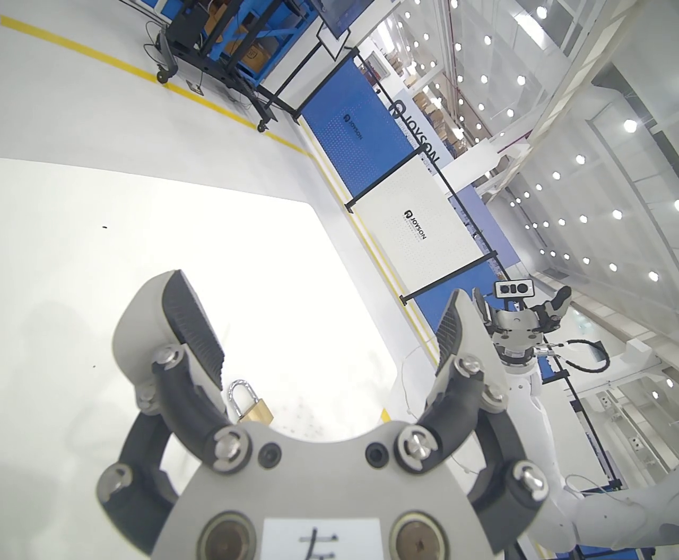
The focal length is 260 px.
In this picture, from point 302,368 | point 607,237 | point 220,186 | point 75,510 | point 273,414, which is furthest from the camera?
point 607,237

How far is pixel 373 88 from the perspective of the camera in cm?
284.3

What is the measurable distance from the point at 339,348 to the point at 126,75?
2.086 m

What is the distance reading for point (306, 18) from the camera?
2.272 meters

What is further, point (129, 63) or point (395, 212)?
point (395, 212)

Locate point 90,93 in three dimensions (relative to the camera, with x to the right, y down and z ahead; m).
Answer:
(-1.236, -0.969, 1.182)

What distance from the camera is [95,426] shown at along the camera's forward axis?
0.214 m

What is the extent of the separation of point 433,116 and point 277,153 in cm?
552.0

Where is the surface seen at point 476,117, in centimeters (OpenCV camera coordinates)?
(363.5, -403.0, 603.0)

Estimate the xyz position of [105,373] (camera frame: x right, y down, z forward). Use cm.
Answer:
(-22.1, 9.1, 23.7)

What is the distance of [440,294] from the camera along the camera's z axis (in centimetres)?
304.0

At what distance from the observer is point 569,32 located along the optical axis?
4562 mm

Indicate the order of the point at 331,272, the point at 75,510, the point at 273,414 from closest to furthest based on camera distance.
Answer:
the point at 75,510 → the point at 273,414 → the point at 331,272

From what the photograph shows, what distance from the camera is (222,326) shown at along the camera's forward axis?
1.195ft

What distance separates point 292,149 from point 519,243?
271.20 inches

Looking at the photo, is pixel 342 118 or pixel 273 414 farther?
pixel 342 118

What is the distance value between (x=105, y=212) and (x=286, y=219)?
1.279ft

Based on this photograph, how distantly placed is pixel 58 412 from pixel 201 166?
1.718 m

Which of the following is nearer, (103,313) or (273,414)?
(103,313)

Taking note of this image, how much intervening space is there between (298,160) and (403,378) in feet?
8.561

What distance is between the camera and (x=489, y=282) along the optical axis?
2744 mm

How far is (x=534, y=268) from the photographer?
6.893 metres

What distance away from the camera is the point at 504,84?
5.390 m
